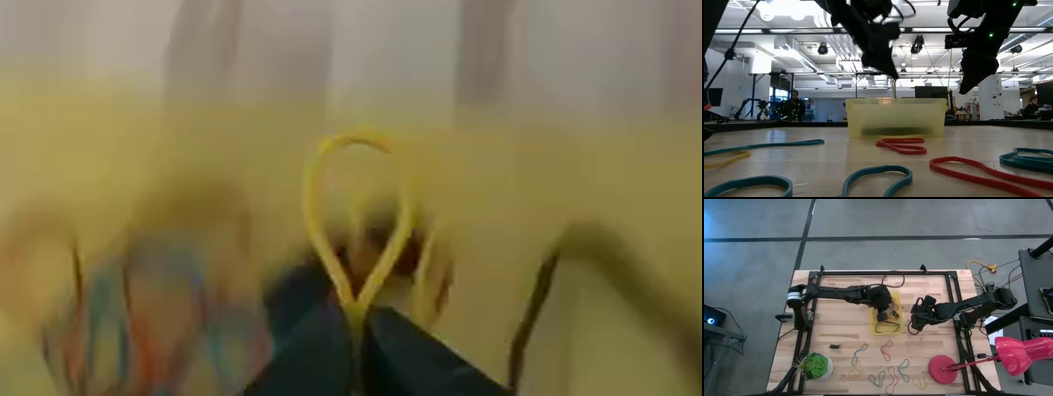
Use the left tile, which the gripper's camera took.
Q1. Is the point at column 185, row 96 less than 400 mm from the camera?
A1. Yes

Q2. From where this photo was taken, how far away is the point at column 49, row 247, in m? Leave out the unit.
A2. 0.245

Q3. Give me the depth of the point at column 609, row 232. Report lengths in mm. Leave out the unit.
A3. 259

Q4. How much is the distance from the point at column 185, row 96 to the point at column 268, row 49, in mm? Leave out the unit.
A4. 35

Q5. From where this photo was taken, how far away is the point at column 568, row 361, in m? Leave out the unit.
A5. 0.243

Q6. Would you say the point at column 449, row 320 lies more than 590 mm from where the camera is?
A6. No

